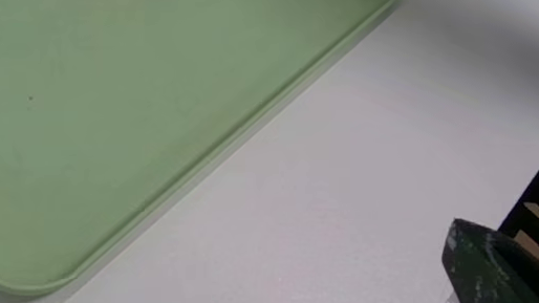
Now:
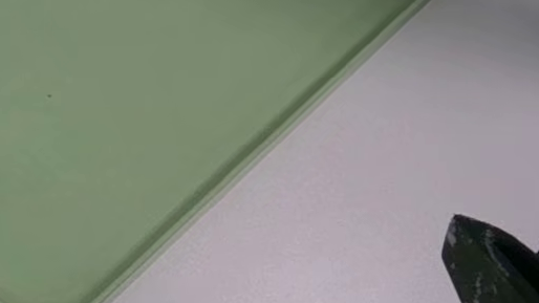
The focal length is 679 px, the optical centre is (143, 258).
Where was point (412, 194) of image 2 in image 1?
[366, 193]
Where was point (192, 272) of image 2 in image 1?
[165, 256]
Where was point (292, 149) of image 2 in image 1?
[254, 151]
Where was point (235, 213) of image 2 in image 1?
[204, 206]
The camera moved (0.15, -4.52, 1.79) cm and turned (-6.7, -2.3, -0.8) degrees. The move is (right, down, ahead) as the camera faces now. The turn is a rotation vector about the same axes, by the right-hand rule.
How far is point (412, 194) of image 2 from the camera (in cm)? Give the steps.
In image 1: (366, 193)
Lens distortion: small
With the camera's turn undone = (366, 193) rotated by (6.7, 2.3, 0.8) degrees = (403, 113)
Shift in y = 113 - 194 = -81 px
Pixels from centre = 113 - 258 = -145 px
Depth = (focal length * move down - pixels from centre * move ahead) / shift = (679 * (-4.52) - (-145) * 1.79) / (-81) = (-3069.08 - (-259.55)) / (-81) = -2809.53 / (-81) = 34.7 cm
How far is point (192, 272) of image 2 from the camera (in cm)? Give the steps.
In image 1: (165, 256)
Lens distortion: small
With the camera's turn undone = (165, 256) rotated by (6.7, 2.3, 0.8) degrees = (193, 177)
Shift in y = 177 - 272 = -95 px
Pixels from centre = 177 - 258 = -81 px
Depth = (focal length * move down - pixels from centre * move ahead) / shift = (679 * (-4.52) - (-81) * 1.79) / (-95) = (-3069.08 - (-144.99)) / (-95) = -2924.09 / (-95) = 30.8 cm
